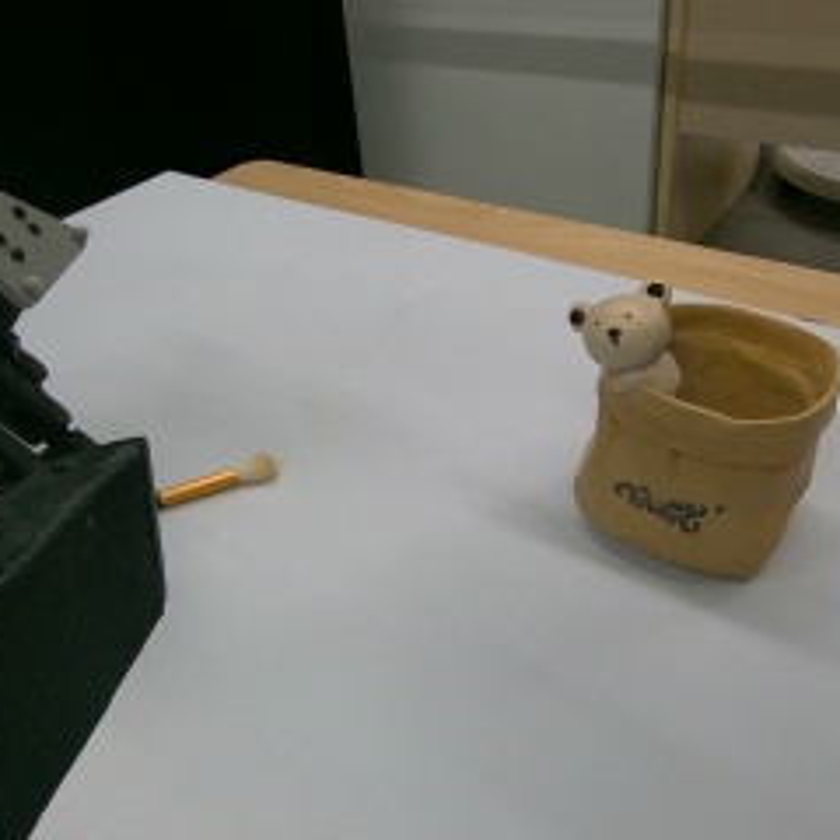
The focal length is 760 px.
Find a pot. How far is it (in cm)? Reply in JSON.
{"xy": [708, 432], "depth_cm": 23.7}
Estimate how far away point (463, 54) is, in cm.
161.0
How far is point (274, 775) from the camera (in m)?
0.24
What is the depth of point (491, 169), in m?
1.73
